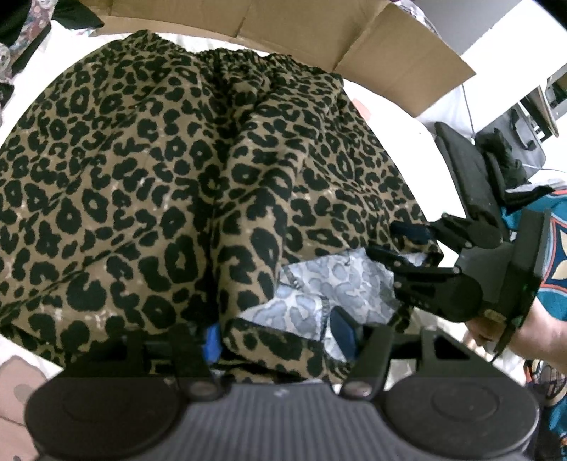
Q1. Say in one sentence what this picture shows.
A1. A piece of leopard-print fabric is spread out on a pale surface, with black grippers at the bottom and right of the view.

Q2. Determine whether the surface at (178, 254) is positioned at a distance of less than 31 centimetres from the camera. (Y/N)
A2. Y

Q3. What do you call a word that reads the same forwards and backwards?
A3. A word that reads the same in both directions is called a palindrome.

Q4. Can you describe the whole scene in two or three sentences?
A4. A brown and black animal-print cloth lies gathered on a light surface, with a greyish patterned cloth showing near its lower right. Cardboard stands behind it, and some dark items are at the upper right. A black gripper fills the bottom of the view, and a person's hand is by another one on the right.

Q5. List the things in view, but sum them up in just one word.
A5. Fabrics

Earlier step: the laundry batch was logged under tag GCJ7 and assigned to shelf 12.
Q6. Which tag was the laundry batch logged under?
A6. The laundry batch was logged under tag GCJ7.

